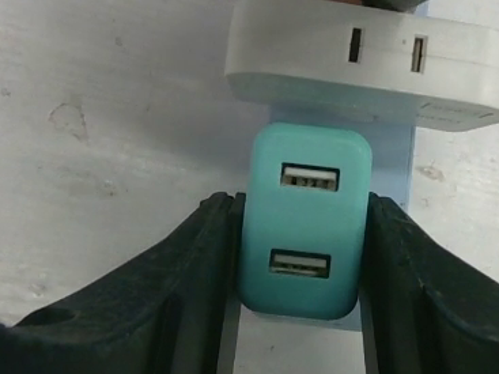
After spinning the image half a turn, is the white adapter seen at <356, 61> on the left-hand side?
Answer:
yes
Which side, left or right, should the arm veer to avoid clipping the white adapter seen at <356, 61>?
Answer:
left
